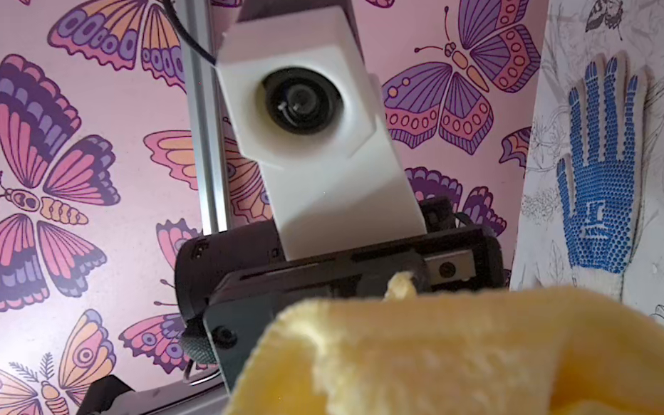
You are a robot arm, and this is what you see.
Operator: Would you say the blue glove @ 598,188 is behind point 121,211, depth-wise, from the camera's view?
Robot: nope
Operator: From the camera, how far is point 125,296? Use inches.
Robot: 29.3 inches
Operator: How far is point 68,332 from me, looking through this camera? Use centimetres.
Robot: 77.0 centimetres
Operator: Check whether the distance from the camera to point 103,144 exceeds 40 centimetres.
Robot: yep
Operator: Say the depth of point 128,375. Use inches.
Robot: 31.2 inches
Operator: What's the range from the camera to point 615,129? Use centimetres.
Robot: 35.0 centimetres
